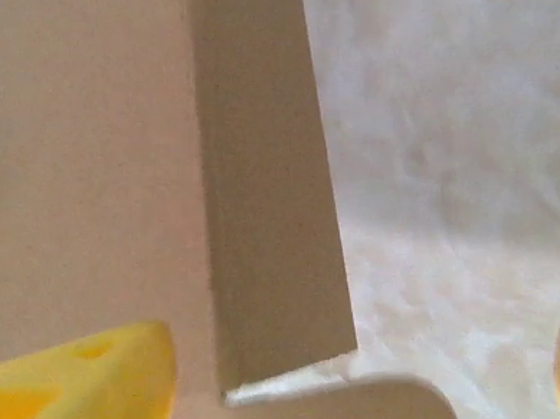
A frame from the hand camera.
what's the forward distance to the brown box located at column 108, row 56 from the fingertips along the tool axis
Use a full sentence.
Along the tool axis, the brown box sits beyond the tool tip by 7.5cm.
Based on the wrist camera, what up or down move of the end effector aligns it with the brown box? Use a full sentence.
Measured in the wrist cam image, the brown box's vertical distance from the end effector's aim line is 2.6cm up.
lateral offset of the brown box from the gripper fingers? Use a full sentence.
Relative to the jaws, the side-to-side position of the brown box is 6.8cm left.
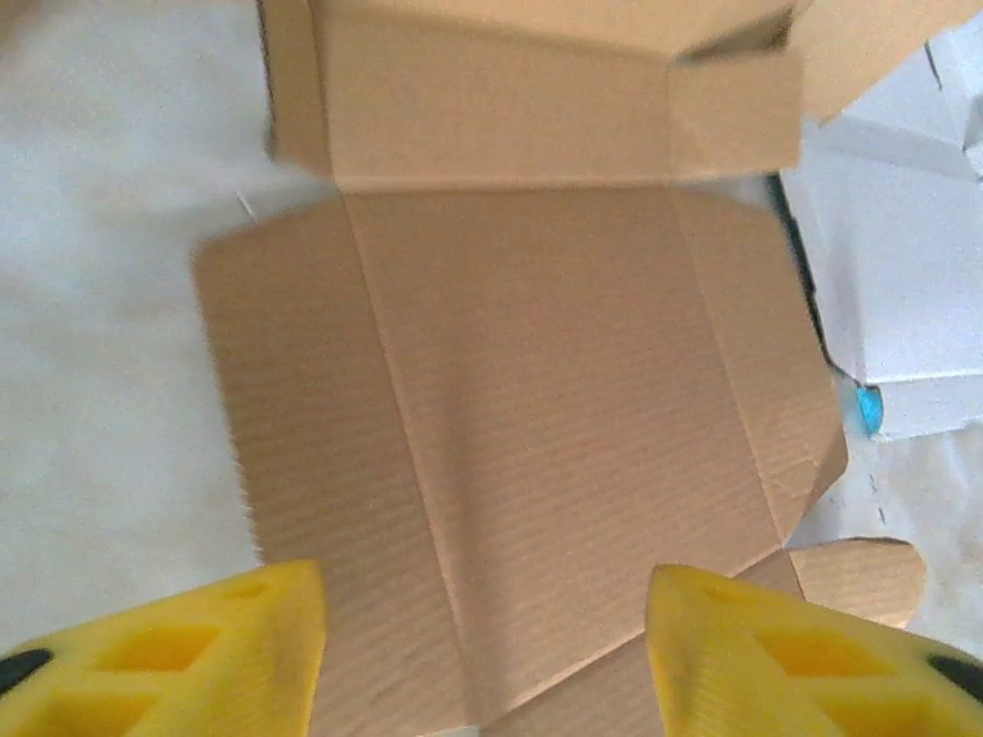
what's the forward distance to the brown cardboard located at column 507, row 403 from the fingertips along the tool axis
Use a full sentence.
Along the tool axis, the brown cardboard located at column 507, row 403 sits beyond the tool tip by 10.4cm.
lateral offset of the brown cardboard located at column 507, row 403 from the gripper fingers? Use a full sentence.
Relative to the jaws, the side-to-side position of the brown cardboard located at column 507, row 403 is 0.7cm right.
